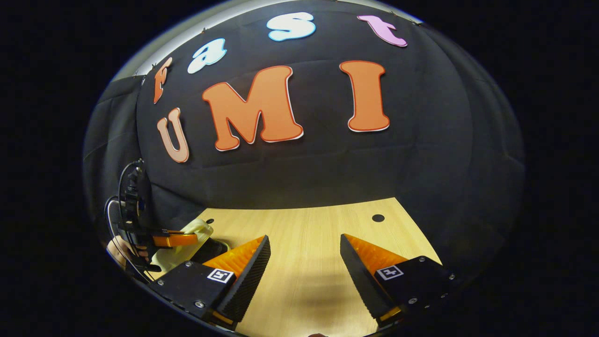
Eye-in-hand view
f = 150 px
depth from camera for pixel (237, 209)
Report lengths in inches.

29 inches

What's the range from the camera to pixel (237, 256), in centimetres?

10 centimetres

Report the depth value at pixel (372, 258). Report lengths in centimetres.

9 centimetres

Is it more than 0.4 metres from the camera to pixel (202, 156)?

yes

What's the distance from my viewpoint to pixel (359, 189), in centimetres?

61 centimetres

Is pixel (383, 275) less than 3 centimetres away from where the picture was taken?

no

